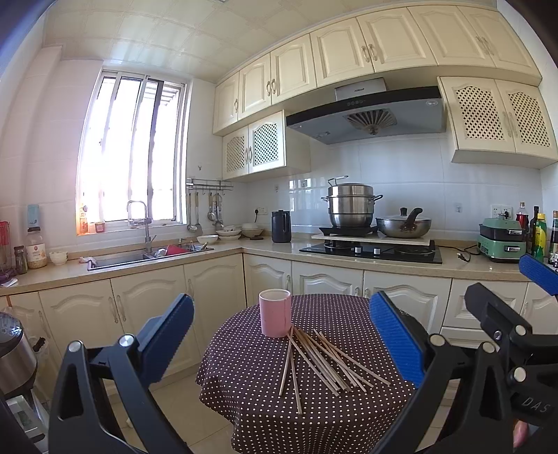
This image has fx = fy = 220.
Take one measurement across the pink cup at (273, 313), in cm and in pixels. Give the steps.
True size ~ 7.5 cm
Endpoints: (260, 313), (291, 313)
Size in the image = 291 - 260 = 31 px
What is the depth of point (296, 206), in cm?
178.6
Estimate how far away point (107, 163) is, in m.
1.147
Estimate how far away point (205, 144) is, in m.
1.712
